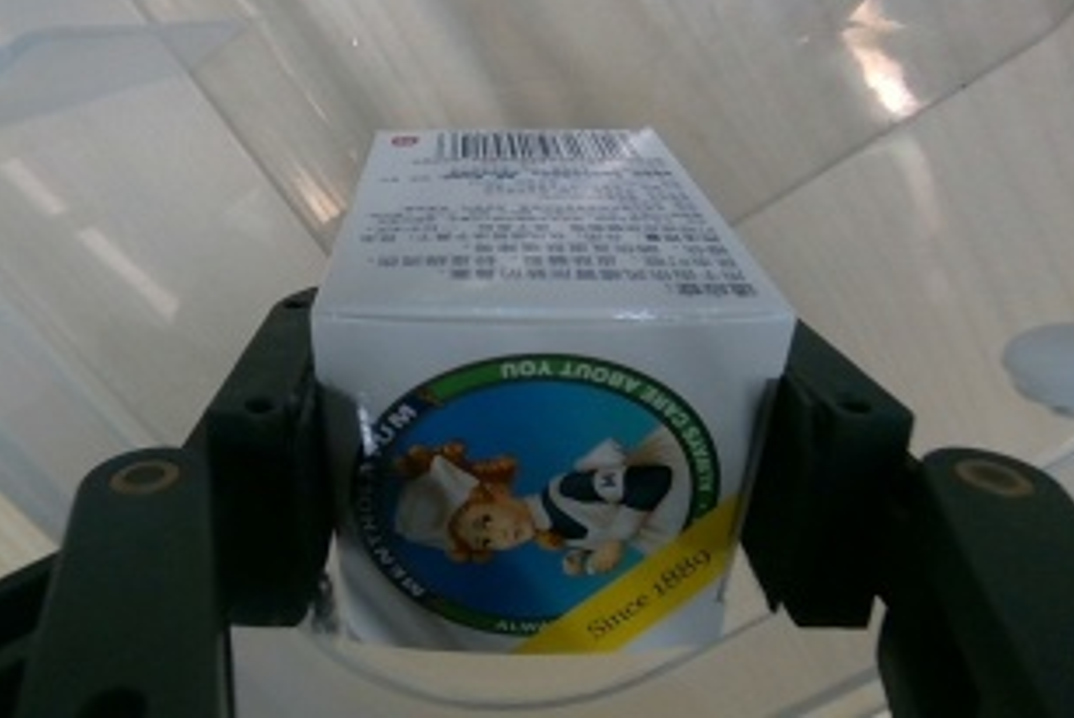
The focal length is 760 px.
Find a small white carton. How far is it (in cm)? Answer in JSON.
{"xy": [554, 316], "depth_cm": 7.2}
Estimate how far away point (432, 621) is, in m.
0.085
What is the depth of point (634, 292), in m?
0.076
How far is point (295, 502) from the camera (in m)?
0.072
